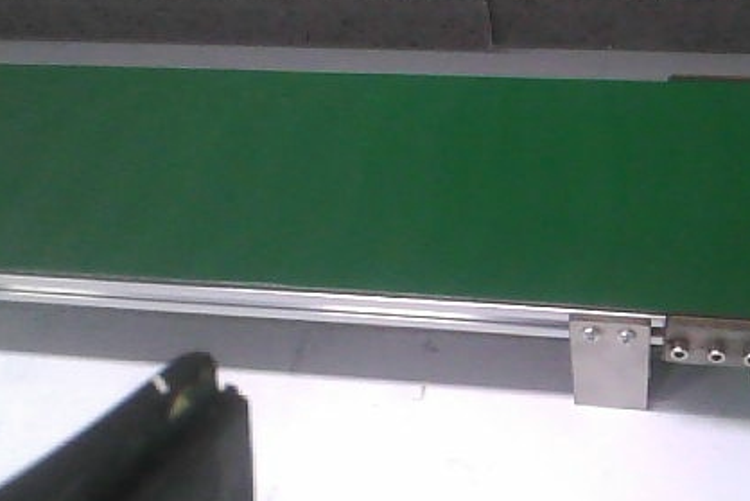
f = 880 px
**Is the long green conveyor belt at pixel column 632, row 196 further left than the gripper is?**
No

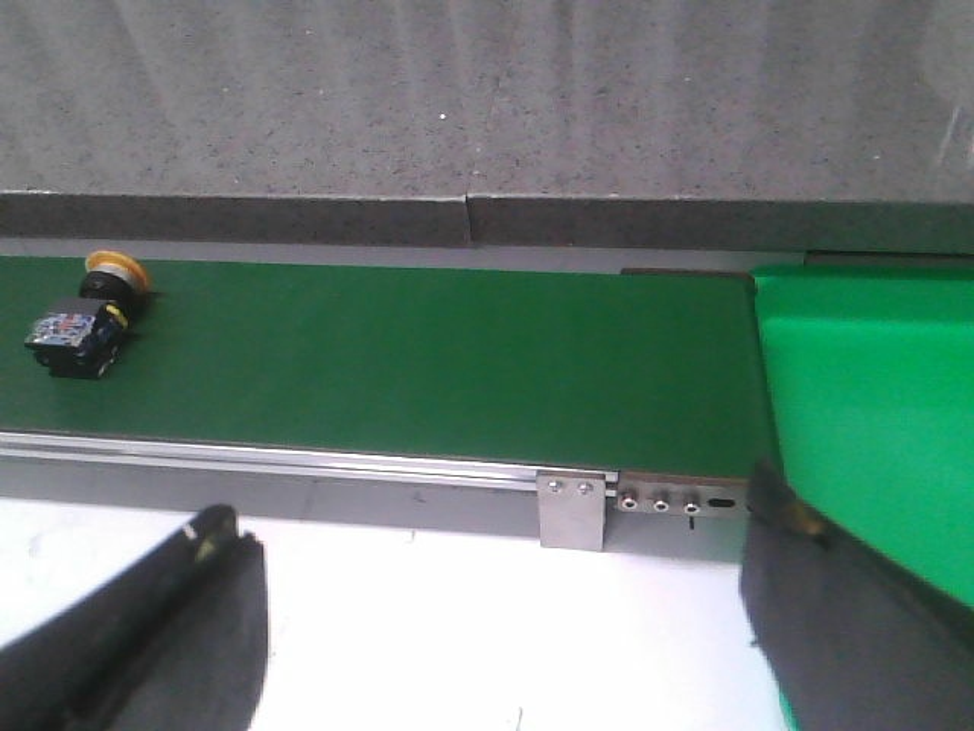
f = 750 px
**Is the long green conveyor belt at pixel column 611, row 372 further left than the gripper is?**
No

